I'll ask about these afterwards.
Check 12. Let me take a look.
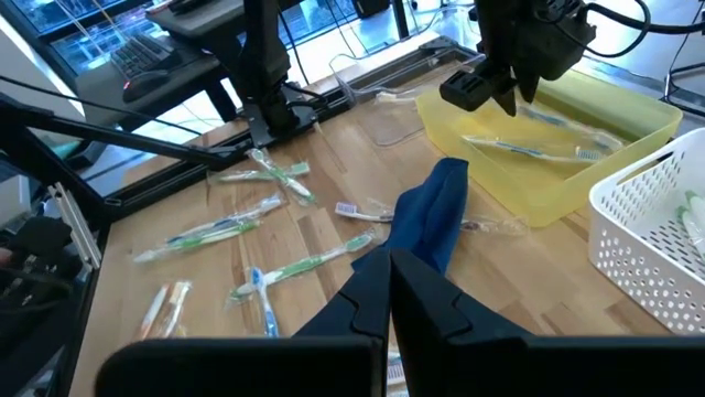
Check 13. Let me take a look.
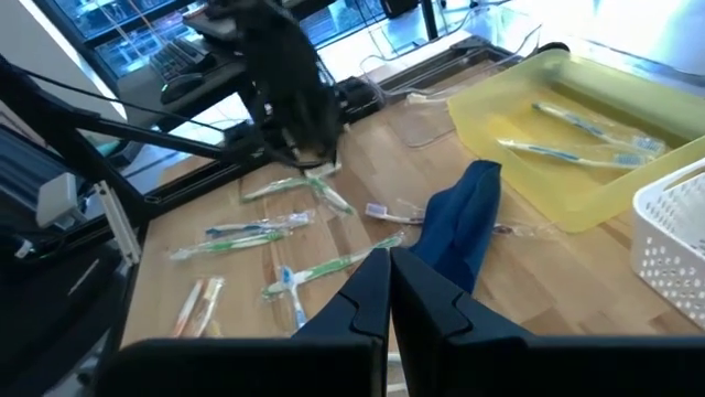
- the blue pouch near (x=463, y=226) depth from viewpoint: 15.2 in
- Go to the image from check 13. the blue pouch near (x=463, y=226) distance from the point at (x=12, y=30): 142.5 in
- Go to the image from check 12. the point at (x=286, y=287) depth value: 16.7 in
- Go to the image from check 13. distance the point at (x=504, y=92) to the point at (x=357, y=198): 10.7 in
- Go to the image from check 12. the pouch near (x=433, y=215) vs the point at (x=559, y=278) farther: The pouch near (x=433, y=215)
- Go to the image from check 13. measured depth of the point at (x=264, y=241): 20.4 in
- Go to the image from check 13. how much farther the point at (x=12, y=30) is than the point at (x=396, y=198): 81.1 in
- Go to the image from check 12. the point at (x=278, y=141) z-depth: 25.8 in
